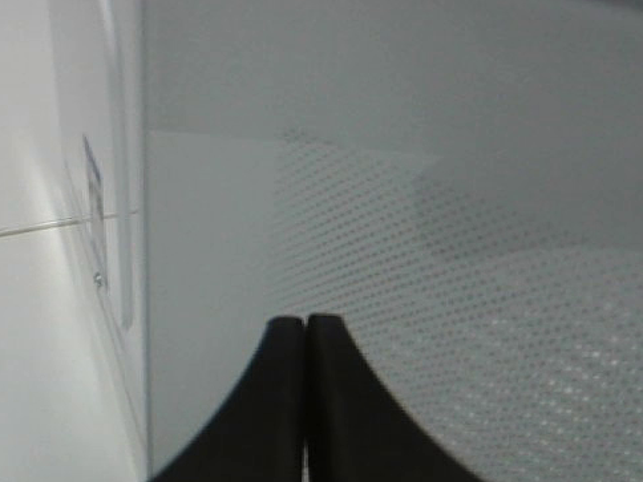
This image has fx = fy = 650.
[request] Roughly how far is point (265, 308) from point (4, 340) in the actual scene in centimetres?
[reply] 23.6
[request] Depth estimate for point (11, 405), please. Report lengths in centimetres.
[reply] 32.4
[request] Depth to point (376, 418), please. Report lengths in centimetres.
[reply] 8.5
[request] Pick the farther one: point (4, 340) or point (265, 308).
[reply] point (4, 340)
[request] How far into the scene is point (168, 413), counting from the camera in centimetres?
[reply] 22.7
[request] Determine whether point (23, 20) is located at a distance greater than 200 cm from the camera.
[reply] No.
[request] How much distance separates the camera from point (154, 379) in centimetres?
[reply] 21.9
